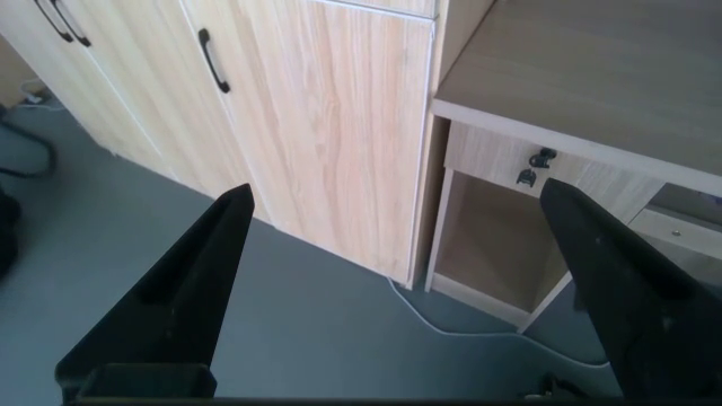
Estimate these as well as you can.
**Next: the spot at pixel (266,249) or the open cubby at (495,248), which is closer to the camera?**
The open cubby at (495,248) is nearer the lens.

